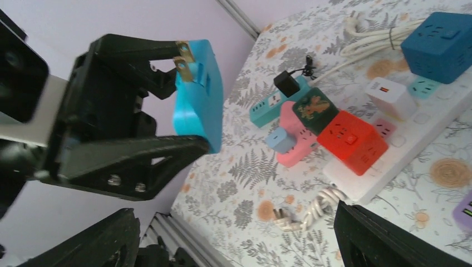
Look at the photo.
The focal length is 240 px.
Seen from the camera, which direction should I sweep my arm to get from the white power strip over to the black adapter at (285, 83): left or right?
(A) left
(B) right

A

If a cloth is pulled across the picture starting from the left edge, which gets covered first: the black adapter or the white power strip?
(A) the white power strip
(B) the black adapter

B

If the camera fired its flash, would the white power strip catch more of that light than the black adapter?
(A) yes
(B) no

A

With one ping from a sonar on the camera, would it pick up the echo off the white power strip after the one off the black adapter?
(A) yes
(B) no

B

